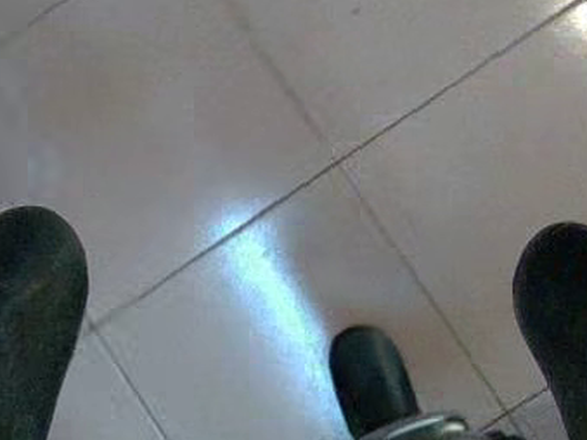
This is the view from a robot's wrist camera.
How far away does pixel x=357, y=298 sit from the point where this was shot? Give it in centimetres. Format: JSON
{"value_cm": 68.2}
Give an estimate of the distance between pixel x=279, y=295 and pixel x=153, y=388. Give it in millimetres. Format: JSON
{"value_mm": 157}
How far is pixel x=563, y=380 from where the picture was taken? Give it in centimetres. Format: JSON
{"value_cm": 9.4}
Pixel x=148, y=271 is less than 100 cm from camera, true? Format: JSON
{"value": true}
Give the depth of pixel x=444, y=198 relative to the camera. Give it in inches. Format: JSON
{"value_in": 26.9}
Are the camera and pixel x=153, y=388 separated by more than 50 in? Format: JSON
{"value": false}
